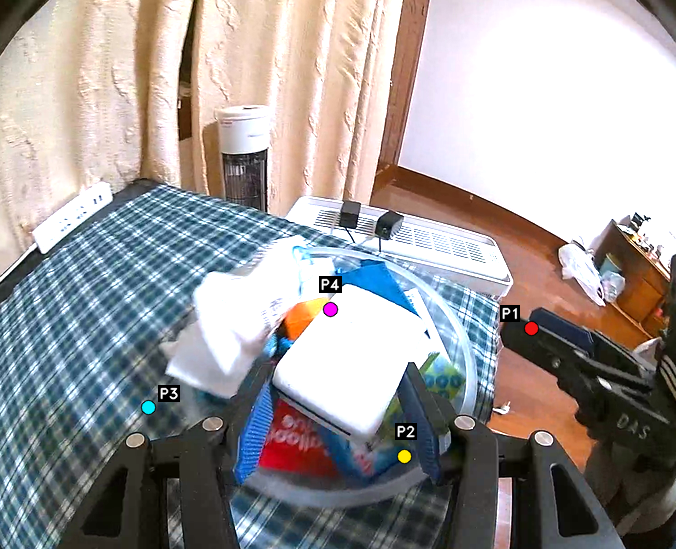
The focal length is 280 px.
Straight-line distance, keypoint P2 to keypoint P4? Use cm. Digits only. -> 10.7
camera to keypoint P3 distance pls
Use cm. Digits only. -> 16.4
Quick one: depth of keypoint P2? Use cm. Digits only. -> 14.2
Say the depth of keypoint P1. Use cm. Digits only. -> 11.8
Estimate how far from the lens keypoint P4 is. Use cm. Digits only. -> 12.0
